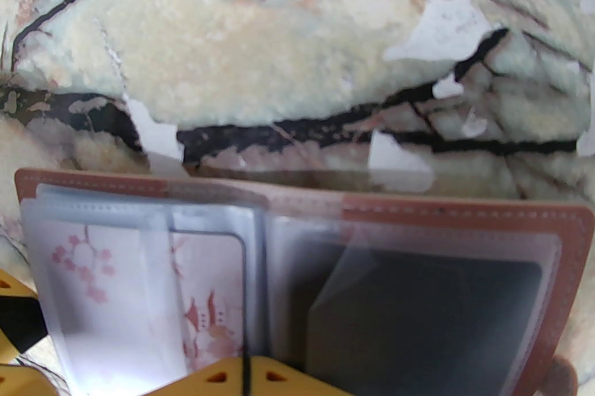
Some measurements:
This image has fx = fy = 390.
which one's farther from the fingertips, the red-printed card @ 208,279 or the card holder @ 463,213? Answer in JSON.
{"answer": "card holder"}

Given the fingertips' 90 millimetres straight-line range, does the dark card @ 423,314 lie out of range? Answer in JSON.
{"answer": false}

